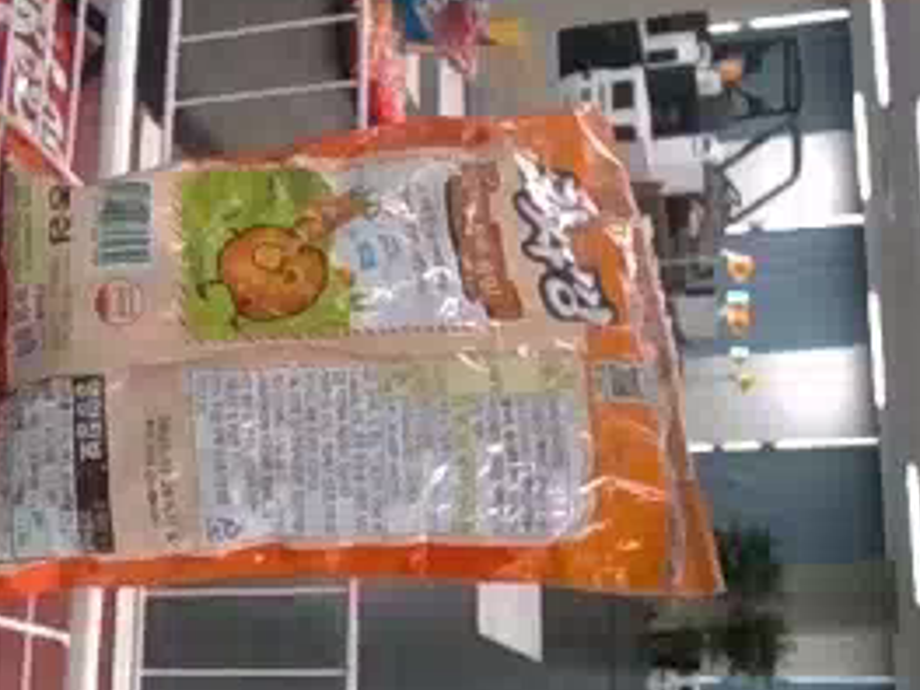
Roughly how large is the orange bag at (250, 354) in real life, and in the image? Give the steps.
Actual size ≈ 20.4 cm
Edges: (0, 356), (672, 353)
Apparent size = sqrt((672 - 0)^2 + (356 - 353)^2) = 672 px
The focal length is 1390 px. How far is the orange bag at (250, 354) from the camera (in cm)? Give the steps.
Depth = focal length * actual size / apparent size = 1390 * 20.4 / 672 = 42.2 cm
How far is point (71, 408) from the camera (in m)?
0.400
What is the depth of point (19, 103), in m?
0.481
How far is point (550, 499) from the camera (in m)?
0.401
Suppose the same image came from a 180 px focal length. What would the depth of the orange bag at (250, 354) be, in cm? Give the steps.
Depth = focal length * actual size / apparent size = 180 * 20.4 / 672 = 5.5 cm
